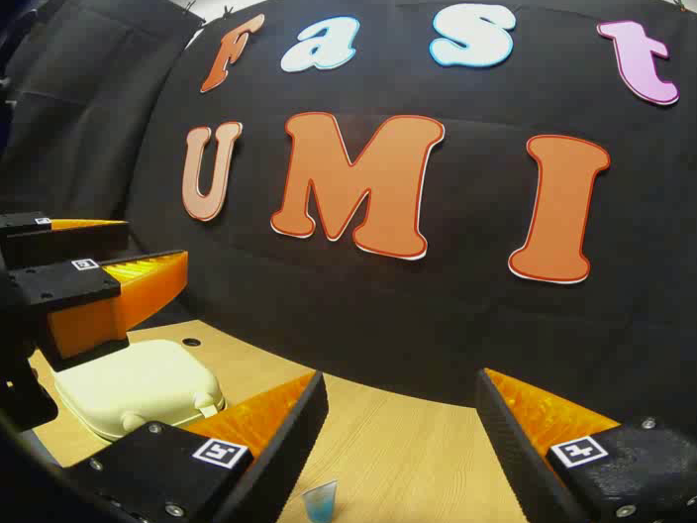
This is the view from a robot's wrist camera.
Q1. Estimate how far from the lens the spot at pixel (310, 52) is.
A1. 657 millimetres.

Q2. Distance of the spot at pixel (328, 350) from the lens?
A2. 744 millimetres.

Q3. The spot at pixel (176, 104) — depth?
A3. 956 millimetres.

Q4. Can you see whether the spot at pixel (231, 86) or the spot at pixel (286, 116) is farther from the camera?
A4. The spot at pixel (231, 86).

